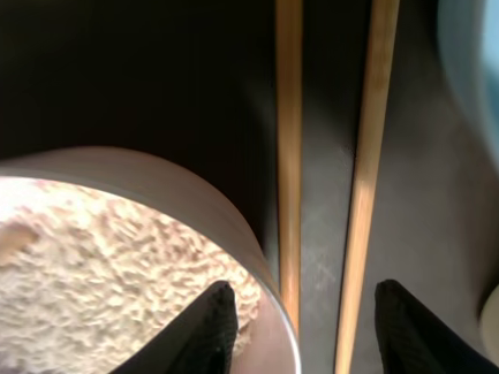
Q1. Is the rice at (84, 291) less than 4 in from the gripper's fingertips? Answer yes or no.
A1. yes

